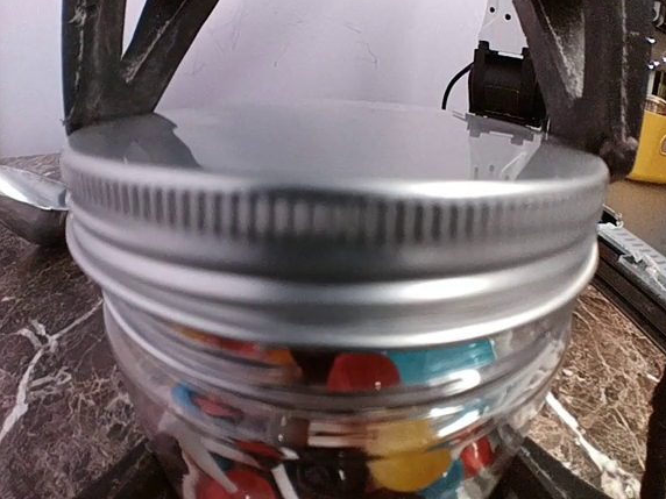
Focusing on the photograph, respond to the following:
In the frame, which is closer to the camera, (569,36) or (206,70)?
(569,36)

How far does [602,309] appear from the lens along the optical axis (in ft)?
0.703

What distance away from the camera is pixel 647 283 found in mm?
241

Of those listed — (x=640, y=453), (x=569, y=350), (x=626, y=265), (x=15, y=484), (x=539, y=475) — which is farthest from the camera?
(x=626, y=265)

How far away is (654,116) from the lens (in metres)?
0.453

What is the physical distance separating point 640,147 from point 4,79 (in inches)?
40.97

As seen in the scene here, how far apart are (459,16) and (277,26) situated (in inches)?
11.31

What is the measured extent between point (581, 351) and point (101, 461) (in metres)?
0.225

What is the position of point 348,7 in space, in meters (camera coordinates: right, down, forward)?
(0.025, -0.356, 0.515)

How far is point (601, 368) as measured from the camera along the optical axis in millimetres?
168

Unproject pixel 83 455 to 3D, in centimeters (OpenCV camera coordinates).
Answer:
(-8.9, 7.5, 11.1)

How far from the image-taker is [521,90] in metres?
0.342

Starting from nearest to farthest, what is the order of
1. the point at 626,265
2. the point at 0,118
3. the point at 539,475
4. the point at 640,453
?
1. the point at 539,475
2. the point at 640,453
3. the point at 626,265
4. the point at 0,118

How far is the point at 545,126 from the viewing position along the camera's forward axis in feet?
1.160

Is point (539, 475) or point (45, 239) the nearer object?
point (539, 475)

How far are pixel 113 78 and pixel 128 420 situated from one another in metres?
0.124

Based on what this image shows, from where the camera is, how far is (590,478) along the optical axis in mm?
113

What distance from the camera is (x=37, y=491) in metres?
0.093

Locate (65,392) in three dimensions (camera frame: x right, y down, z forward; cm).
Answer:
(-11.2, 6.1, 13.5)

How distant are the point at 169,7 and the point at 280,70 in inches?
19.85

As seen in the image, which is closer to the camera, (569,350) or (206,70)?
(569,350)

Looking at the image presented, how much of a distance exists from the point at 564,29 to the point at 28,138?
0.730m

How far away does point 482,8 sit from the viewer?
538 millimetres
